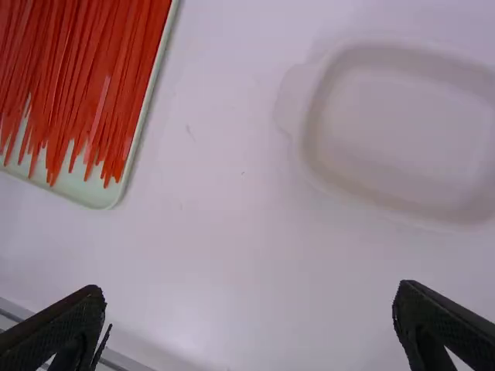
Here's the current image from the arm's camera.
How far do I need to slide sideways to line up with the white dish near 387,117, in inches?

5.2 inches to the right

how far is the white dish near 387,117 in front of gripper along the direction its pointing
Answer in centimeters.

21.9 centimeters

